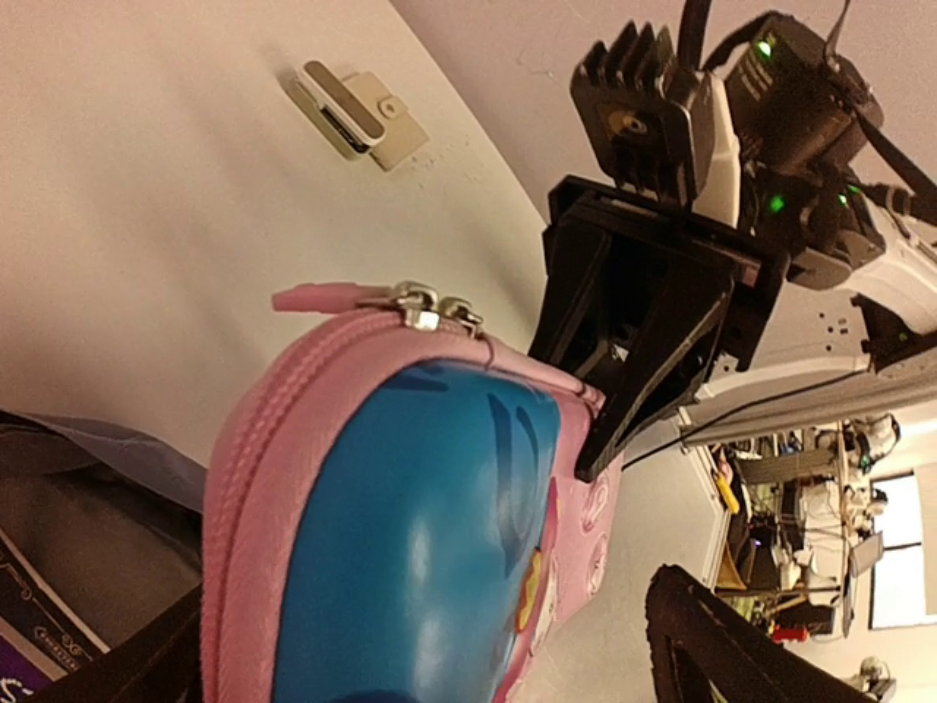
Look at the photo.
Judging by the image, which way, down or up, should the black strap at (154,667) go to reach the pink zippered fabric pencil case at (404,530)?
up
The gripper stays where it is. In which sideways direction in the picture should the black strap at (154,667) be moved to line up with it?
right
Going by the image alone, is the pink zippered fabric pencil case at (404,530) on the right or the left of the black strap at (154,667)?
right
